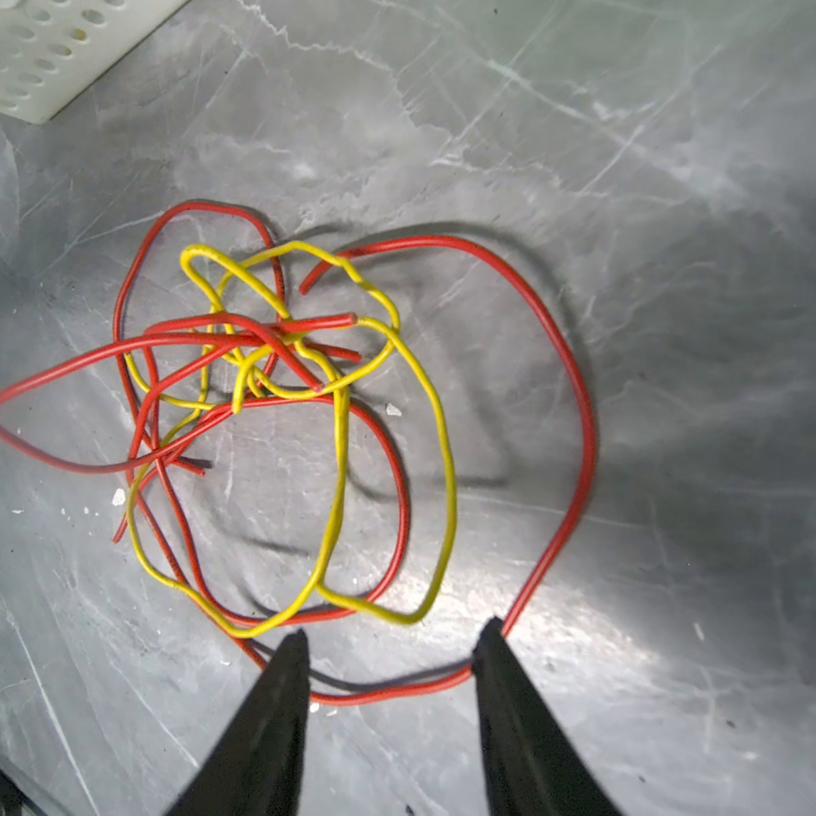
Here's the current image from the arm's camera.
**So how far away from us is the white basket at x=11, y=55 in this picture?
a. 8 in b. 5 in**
a.

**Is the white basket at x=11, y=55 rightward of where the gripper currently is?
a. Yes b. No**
b.

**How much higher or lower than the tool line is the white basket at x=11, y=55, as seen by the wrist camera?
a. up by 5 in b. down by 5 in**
a.

